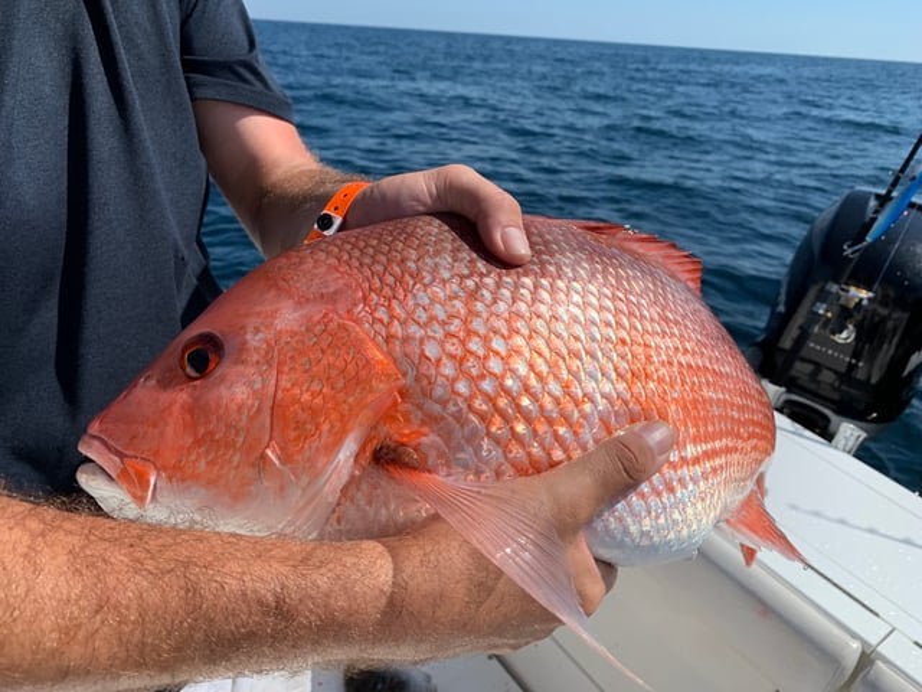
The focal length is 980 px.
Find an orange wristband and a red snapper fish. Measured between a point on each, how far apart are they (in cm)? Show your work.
Orange wristband: pixel (334, 211), depth: about 81.4 cm
Red snapper fish: pixel (447, 401), depth: about 60.9 cm
Difference across the image: about 17.5 cm
Depth difference = 81.4 - 60.9 = 20.5 cm
Straight-line distance = sqrt(difference across the image^2 + depth difference^2) = sqrt(17.5^2 + 20.5^2) = 27.0 cm
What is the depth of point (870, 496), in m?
1.007
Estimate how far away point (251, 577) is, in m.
0.550
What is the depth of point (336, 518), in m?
0.600
